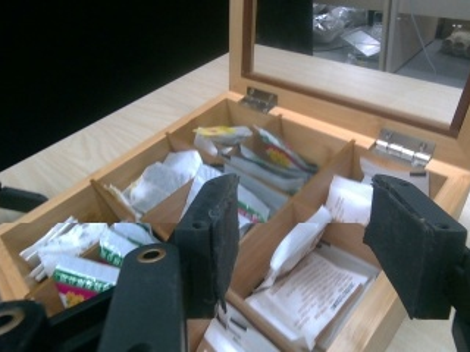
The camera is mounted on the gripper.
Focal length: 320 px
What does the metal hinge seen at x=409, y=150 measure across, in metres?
0.017 m wide.
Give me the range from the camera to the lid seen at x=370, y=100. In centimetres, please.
Roughly 23.6 cm from the viewpoint.
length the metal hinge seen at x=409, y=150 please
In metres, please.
Best guess, 0.037 m.
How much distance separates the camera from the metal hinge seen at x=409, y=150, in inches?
About 8.5 in.
